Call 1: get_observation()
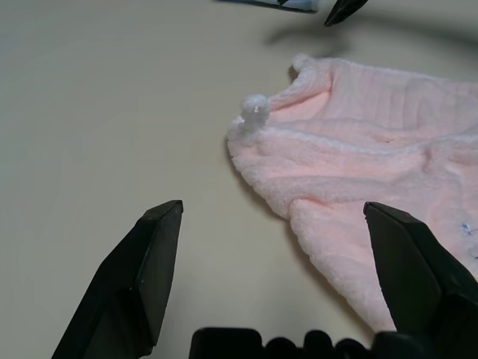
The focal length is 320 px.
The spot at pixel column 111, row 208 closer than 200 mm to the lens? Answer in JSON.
{"answer": false}

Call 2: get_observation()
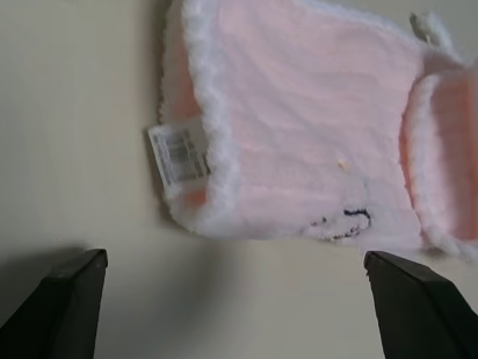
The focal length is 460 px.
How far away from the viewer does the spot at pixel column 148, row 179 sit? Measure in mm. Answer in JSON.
{"answer_mm": 163}

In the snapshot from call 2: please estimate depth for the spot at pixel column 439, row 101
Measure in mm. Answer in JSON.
{"answer_mm": 256}

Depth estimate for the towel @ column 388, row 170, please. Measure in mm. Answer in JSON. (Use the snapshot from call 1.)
{"answer_mm": 276}

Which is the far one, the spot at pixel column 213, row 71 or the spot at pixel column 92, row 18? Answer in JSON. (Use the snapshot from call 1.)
{"answer": "spot at pixel column 92, row 18"}

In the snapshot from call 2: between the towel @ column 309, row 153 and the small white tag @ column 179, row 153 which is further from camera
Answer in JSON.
{"answer": "towel"}

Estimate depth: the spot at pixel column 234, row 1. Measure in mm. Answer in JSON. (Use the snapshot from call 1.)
{"answer_mm": 528}

